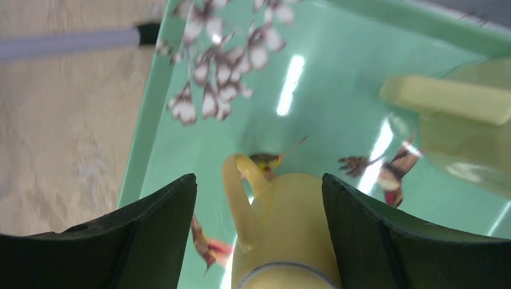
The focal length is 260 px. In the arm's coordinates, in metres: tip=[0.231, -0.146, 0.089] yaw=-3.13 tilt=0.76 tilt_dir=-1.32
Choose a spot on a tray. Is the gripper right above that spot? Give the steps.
Tray: pixel (348, 43)
Where the gripper would land: (276, 173)
Error right in the image ≈ 0.055 m
Error up in the image ≈ 0.099 m
Image right, in the arm's axes = (cos(yaw), sin(yaw)) = (cos(-3.13), sin(-3.13)) = (-1.000, -0.012)
Image up, in the arm's axes = (-sin(yaw), cos(yaw)) = (0.012, -1.000)
Move = error right × image right + error up × image up = 0.055 × (-1.000, -0.012) + 0.099 × (0.012, -1.000) = (-0.054, -0.100) m
Target = tip + move = (0.231, -0.146) + (-0.054, -0.100) = (0.177, -0.246) m
Length of the move = √((-0.054)² + (-0.100)²) = 0.114 m
Lined up (within 0.02 m)? 0.114 ≥ 0.02, so no
